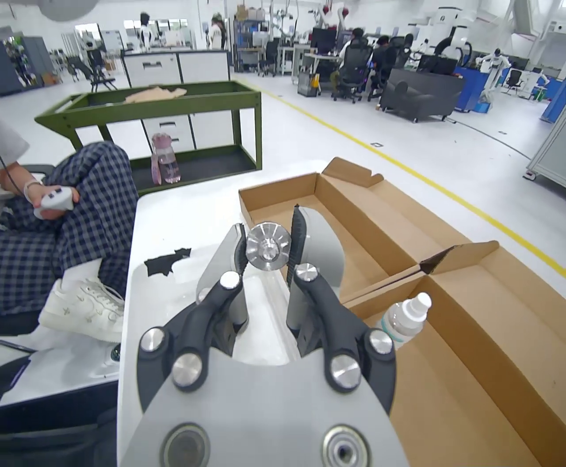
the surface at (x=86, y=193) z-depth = 0.51 m
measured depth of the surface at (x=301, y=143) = 2.36 m
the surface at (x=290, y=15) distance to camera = 5.01 m
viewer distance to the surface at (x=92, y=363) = 0.49 m
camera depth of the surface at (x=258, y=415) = 0.05 m
